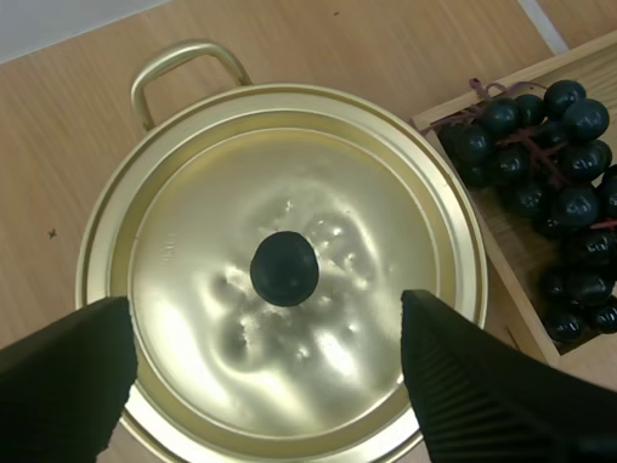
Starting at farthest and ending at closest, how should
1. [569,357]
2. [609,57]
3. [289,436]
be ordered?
[609,57] > [569,357] > [289,436]

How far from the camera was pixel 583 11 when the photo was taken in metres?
0.318

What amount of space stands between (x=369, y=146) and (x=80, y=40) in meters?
0.211

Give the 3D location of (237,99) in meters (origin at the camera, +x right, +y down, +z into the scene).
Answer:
(-0.032, -0.060, 0.213)

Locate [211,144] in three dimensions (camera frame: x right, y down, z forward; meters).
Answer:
(-0.043, -0.040, 0.213)

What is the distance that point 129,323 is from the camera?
0.118 meters

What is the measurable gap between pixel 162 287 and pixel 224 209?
4.1 centimetres

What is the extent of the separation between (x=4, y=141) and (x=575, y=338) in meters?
0.343

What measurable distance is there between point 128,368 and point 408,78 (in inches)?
10.02

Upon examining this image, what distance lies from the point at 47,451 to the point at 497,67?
318mm

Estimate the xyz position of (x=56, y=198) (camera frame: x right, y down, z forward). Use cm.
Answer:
(-14.8, -1.9, 27.9)

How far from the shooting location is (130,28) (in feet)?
0.997

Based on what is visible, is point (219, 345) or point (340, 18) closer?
point (219, 345)

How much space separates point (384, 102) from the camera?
300 mm

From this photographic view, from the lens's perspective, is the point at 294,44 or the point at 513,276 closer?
the point at 513,276

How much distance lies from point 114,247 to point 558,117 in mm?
232

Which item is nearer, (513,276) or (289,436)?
(289,436)

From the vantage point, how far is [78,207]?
0.278 m

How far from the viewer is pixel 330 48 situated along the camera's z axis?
1.006 feet

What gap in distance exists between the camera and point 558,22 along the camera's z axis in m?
0.316

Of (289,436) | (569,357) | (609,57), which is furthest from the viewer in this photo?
(609,57)

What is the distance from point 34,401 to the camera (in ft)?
0.267

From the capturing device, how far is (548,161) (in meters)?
0.246
